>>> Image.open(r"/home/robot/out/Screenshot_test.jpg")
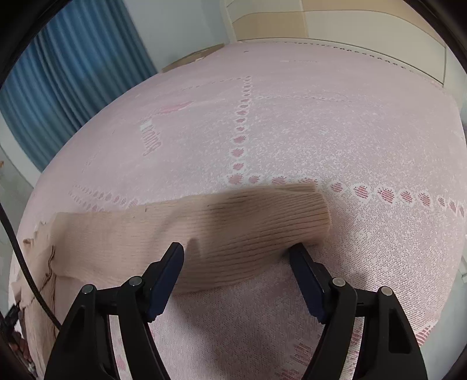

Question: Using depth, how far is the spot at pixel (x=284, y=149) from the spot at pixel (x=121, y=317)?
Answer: approx. 7.2 in

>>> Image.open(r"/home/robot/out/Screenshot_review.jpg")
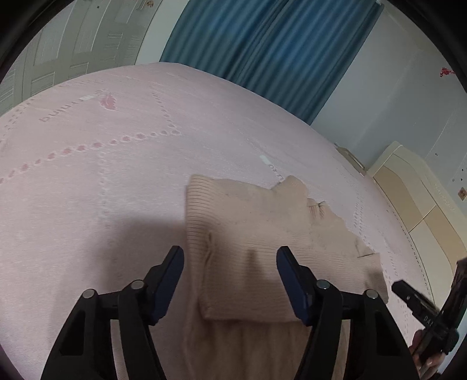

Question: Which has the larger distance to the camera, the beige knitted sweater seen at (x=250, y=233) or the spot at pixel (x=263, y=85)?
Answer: the spot at pixel (x=263, y=85)

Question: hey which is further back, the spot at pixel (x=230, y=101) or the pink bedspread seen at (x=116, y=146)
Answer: the spot at pixel (x=230, y=101)

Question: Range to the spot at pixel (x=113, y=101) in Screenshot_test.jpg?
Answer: approx. 38.3 in

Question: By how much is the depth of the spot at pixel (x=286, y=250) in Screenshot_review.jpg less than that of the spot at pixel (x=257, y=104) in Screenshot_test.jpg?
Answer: 5.6 in

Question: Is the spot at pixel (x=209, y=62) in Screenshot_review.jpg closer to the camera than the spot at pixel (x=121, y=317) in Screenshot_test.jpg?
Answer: no

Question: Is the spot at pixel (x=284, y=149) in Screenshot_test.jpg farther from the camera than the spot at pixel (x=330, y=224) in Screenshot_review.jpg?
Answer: no

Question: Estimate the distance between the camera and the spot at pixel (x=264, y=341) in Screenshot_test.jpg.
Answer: approx. 3.2 in

